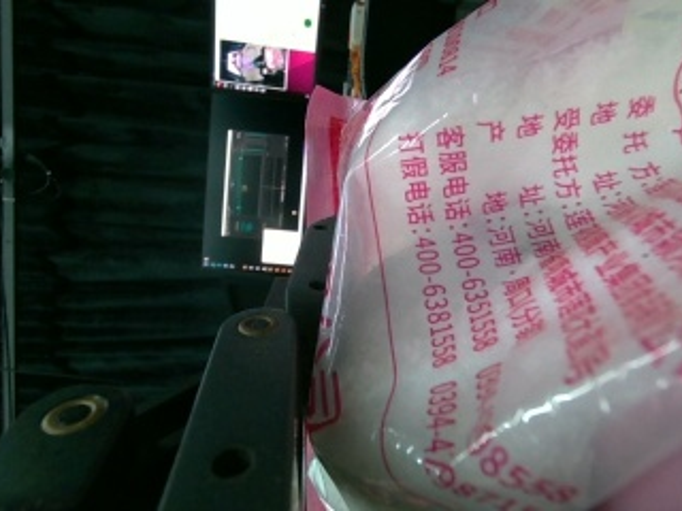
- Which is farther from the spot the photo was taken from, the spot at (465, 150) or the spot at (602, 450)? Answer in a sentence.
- The spot at (465, 150) is further away.
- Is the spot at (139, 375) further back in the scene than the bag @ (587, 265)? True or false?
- true
